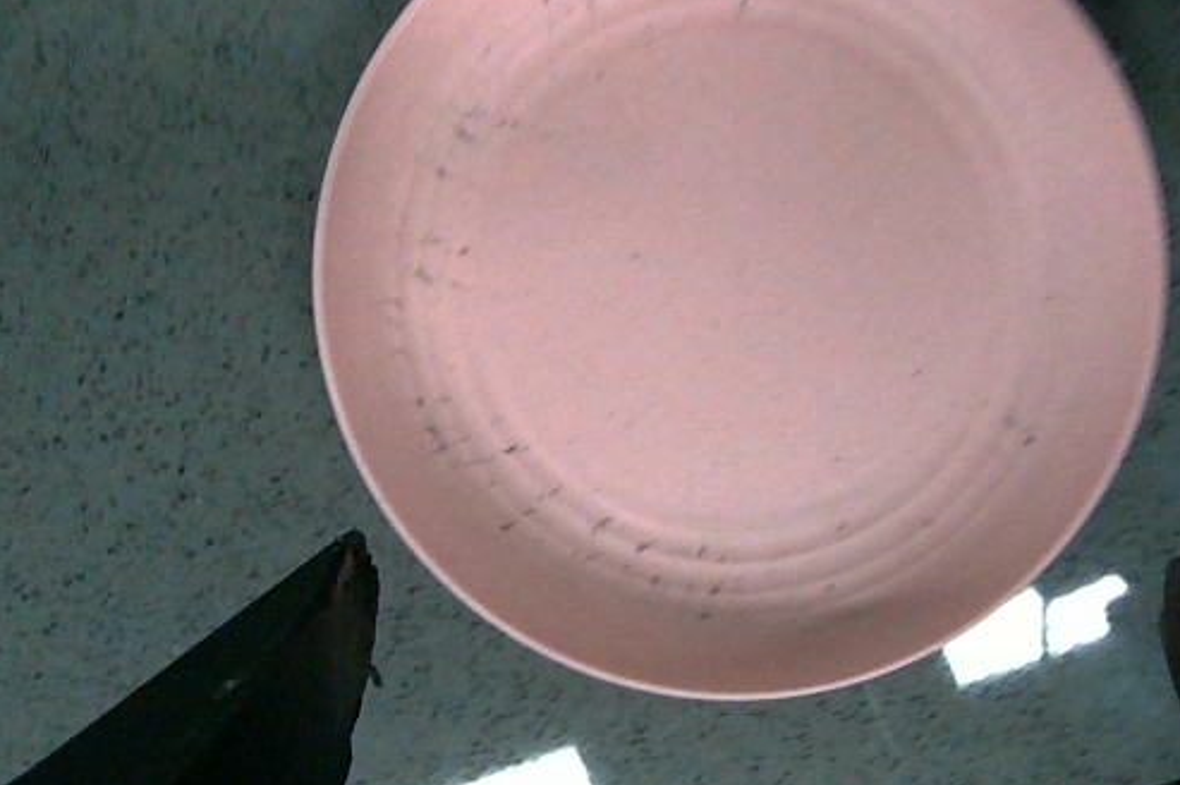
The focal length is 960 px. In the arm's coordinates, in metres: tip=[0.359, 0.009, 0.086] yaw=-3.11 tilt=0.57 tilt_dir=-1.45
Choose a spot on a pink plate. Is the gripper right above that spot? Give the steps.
Pink plate: pixel (743, 240)
Where the gripper would land: (736, 466)
Gap right in the picture ≈ 0.000 m
Gap up in the picture ≈ 0.065 m
Picture right, in the arm's axes = (cos(yaw), sin(yaw)) = (cos(-3.11), sin(-3.11)) = (-1.000, -0.032)
Picture up, in the arm's axes = (-sin(yaw), cos(yaw)) = (0.032, -1.000)
Move = gap right × picture right + gap up × picture up = 0.000 × (-1.000, -0.032) + 0.065 × (0.032, -1.000) = (0.002, -0.065) m
New position = tip + move = (0.359, 0.009) + (0.002, -0.065) = (0.361, -0.056) m
Distance to move = √(0.002² + (-0.065)²) = 0.065 m
Lined up (within 0.02 m)? 0.065 ≥ 0.02, so no
